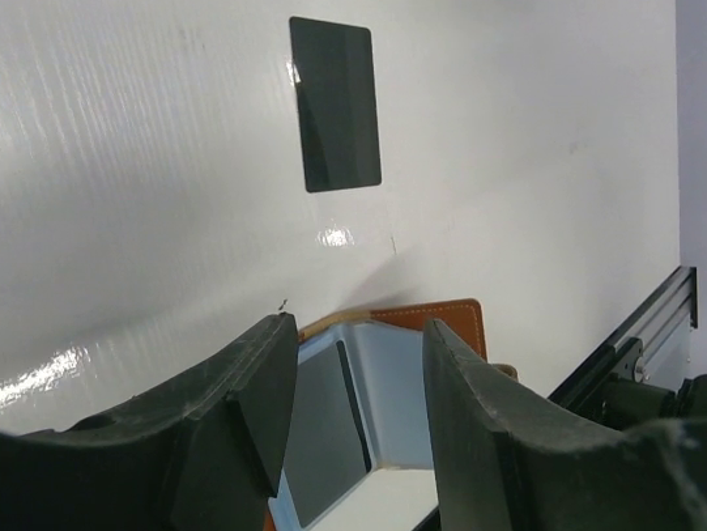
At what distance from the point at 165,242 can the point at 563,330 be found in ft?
1.205

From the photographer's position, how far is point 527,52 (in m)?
0.379

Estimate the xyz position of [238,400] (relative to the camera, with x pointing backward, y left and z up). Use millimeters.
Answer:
(-89, 20, -23)

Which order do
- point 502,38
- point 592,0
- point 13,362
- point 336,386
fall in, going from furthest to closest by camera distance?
1. point 592,0
2. point 502,38
3. point 336,386
4. point 13,362

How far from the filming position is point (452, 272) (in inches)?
13.49

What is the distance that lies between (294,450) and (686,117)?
2.155 feet

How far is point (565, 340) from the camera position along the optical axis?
1.507ft

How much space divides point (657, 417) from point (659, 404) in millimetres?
13

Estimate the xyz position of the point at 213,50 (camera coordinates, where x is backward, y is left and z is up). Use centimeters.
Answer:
(-22.1, 6.0, 9.2)

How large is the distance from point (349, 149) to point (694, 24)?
572mm

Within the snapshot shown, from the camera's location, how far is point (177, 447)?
6.3 centimetres

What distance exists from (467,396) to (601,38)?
485 millimetres

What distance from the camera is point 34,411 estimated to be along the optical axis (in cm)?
18.9

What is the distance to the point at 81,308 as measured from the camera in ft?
0.644

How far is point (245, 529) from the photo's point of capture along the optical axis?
95 millimetres

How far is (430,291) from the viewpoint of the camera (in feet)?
1.078

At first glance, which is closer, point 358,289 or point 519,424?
point 519,424

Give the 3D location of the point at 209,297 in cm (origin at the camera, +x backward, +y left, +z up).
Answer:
(-23.0, 6.4, -1.4)

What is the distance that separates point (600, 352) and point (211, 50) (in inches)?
18.61

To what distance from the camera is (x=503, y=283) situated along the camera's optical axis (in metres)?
0.384

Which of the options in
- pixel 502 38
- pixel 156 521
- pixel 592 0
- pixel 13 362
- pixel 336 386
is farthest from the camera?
pixel 592 0

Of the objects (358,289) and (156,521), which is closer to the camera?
(156,521)

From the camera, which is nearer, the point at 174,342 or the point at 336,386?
the point at 174,342
